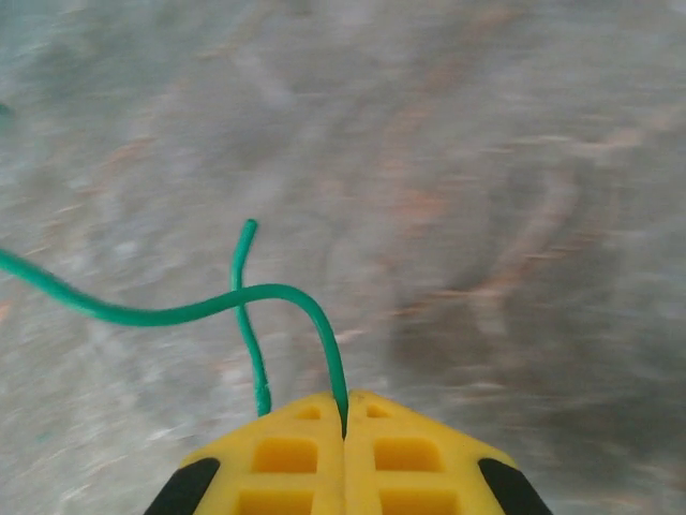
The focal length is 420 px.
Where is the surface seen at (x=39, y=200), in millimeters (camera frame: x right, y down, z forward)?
(-122, -21, 164)

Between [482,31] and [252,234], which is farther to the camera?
[252,234]

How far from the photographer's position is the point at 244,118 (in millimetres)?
121

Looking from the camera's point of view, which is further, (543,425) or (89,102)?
(89,102)

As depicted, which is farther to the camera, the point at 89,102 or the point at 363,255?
the point at 89,102

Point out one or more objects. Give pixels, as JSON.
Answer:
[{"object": "green cable", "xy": [194, 313]}]

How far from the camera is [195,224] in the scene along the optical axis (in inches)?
5.20

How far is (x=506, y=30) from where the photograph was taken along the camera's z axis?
0.091 meters

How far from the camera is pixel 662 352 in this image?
8.4 cm

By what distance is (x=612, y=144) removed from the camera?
0.085 meters

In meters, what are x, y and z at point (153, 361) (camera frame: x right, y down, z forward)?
(-0.068, 0.037, 0.146)

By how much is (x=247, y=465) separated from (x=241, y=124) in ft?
0.302

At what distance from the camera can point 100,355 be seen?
0.158 m

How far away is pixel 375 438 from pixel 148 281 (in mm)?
105

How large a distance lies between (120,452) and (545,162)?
174mm

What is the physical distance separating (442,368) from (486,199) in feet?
0.139

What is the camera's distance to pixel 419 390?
10.7 cm

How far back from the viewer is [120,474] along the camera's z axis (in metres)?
0.159
